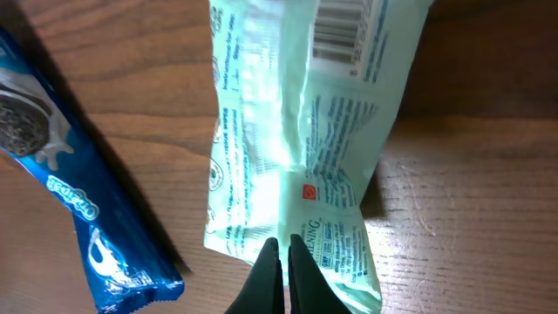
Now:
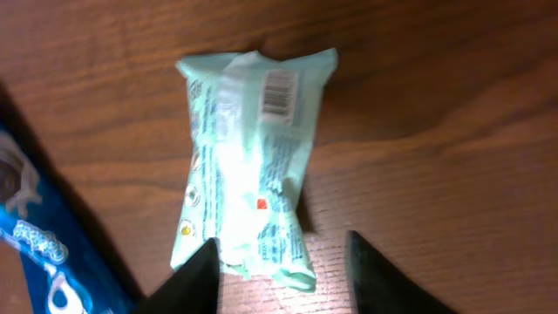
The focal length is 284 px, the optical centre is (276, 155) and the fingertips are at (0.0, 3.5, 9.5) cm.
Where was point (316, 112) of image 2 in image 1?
[412, 58]
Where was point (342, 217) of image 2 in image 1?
[425, 223]
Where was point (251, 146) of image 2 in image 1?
[295, 112]
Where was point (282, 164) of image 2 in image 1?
[340, 143]
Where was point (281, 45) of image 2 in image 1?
out of view
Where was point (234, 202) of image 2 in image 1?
[269, 189]
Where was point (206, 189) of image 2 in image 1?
[231, 168]
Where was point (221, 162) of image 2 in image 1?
[248, 133]
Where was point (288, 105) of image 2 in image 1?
[356, 45]
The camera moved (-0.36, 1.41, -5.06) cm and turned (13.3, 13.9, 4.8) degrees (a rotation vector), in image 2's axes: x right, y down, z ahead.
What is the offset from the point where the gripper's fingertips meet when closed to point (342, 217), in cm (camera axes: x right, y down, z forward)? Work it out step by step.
In image 1: (425, 223)
Lens distortion: small
With the camera's turn undone = (425, 223) rotated by (-13.3, -13.9, -4.8) degrees = (361, 278)
Shift in y = 278 - 217 = 61 px
Pixels from centre = 278 - 155 = 123 px
Depth = (focal length × move down - pixels from centre × move ahead) / shift = (284 × 1.41 - 123 × (-5.06)) / 61 = (400.44 - (-622.38)) / 61 = 1022.82 / 61 = 16.8 cm
Right of the camera = (x - centre x) × depth / focal length = (342 - 276) × 16.8 / 284 = 3.9 cm
Down from the camera = (y - centre y) × depth / focal length = (217 - 155) × 16.8 / 284 = 3.7 cm
From the fingertips = (right, down, depth) - fingertips = (3.9, 3.7, 16.8) - (0.0, 3.5, 9.5) = (3.9, 0.2, 7.3) cm
If I closed now, would that point be between the fingertips? no
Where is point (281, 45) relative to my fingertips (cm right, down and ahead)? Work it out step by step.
In image 1: out of view, so can't triangulate
Estimated depth ≈ 15.7 cm
Right of the camera = (x - centre x) × depth / focal length = (281 - 276) × 15.7 / 284 = 0.3 cm
Down from the camera = (y - centre y) × depth / focal length = (45 - 155) × 15.7 / 284 = -6.1 cm
From the fingertips = (right, down, depth) - fingertips = (0.3, -6.1, 15.7) - (0.0, 3.5, 9.5) = (0.3, -9.6, 6.2) cm
If I closed now, would that point be between the fingertips? no
